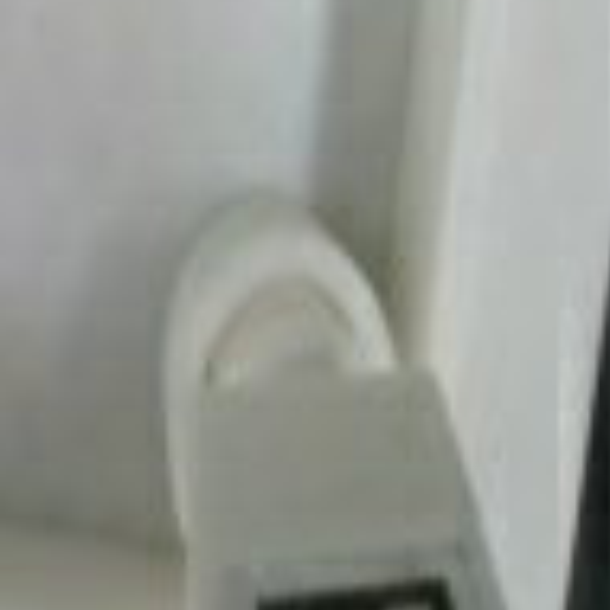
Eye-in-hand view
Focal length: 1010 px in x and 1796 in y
By how much does the camera's distance to point (337,61) exceed its distance to point (215,349)? Use mm. Just the number. Answer: 24
Please estimate how far point (48,86) lies from point (349,189). Use mm. Just the number. Answer: 47
Can you tell how far point (112,3) is from the camera? Use mm. Just the number. Answer: 156
Q: distance between point (215,349) and point (388,86)? Use mm. Just the number. Answer: 44
Estimate how far from the lens point (349,189) is. Use mm. Just the number. Answer: 165
Is point (48,86) in excess of 80 mm from the lens? Answer: yes
what depth is point (388,86) at
Use mm. Just the number. Answer: 164
